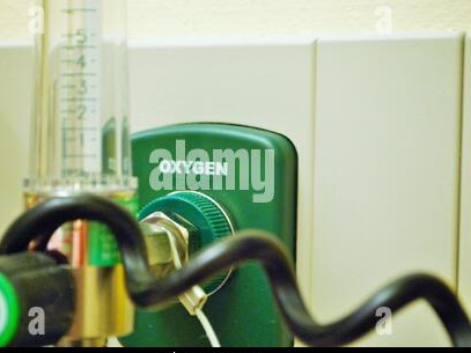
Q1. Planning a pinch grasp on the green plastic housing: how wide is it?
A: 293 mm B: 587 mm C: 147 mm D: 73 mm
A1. D

